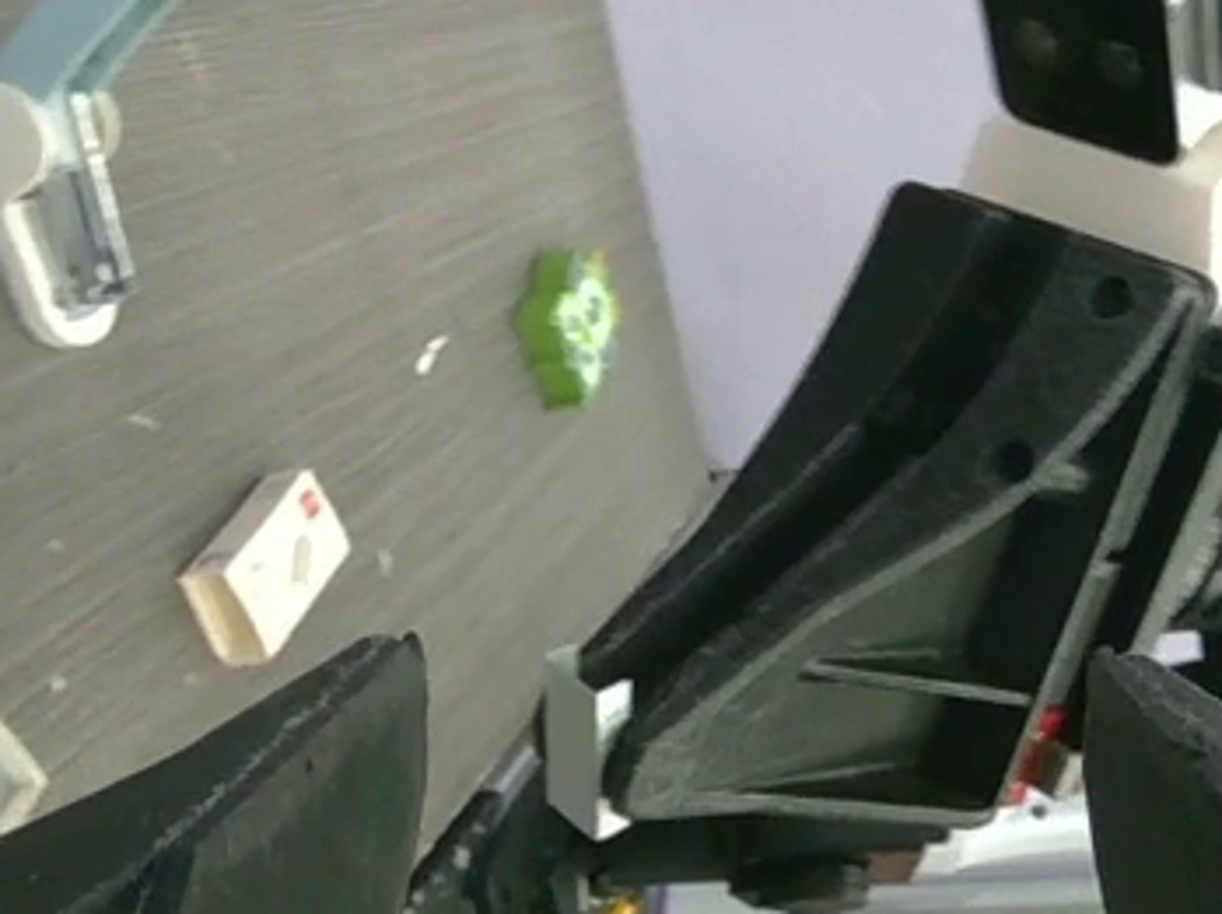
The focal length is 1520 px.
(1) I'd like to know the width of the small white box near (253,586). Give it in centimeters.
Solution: Roughly 3.4 cm.
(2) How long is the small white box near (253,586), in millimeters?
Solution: Roughly 55 mm at its longest.
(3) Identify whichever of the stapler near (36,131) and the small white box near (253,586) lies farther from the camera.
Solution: Looks like the small white box.
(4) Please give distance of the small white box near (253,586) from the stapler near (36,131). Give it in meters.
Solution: Best guess: 0.132 m.
